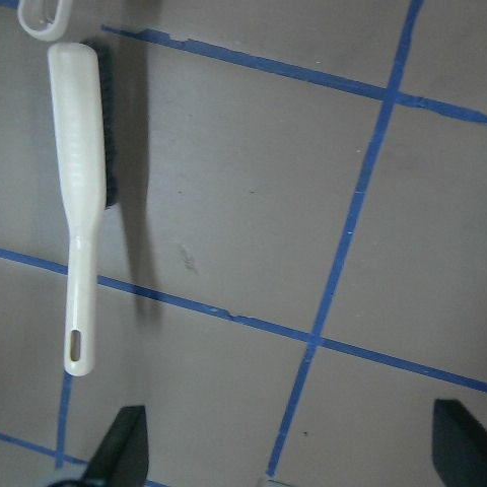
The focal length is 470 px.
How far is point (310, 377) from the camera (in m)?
0.473
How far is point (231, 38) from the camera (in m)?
0.377
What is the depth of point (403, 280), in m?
0.418
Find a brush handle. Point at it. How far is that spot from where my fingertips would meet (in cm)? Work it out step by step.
Where the fingertips would meet: pixel (286, 413), depth ≈ 16.0 cm
Brush handle: pixel (72, 61), depth ≈ 35.6 cm
Ahead = object depth - fingertip depth = 35.6 - 16.0 = 19.6 cm
Right of the fingertips ≈ -14.7 cm
Down from the fingertips ≈ -19.5 cm
Total distance = √(ahead² + right² + down²) = √(19.6² + (-14.7)² + (-19.5)²) = 31.3 cm
